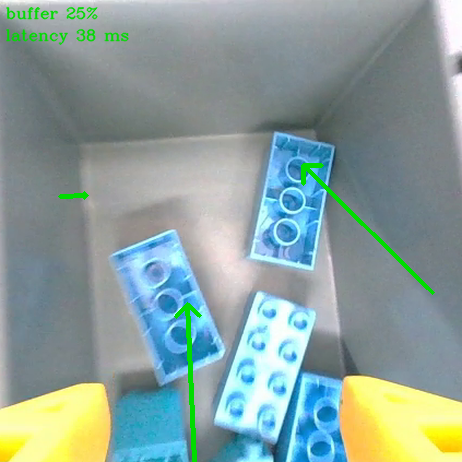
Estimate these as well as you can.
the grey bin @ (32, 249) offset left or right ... left 6.1 cm
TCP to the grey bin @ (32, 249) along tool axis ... 5.4 cm
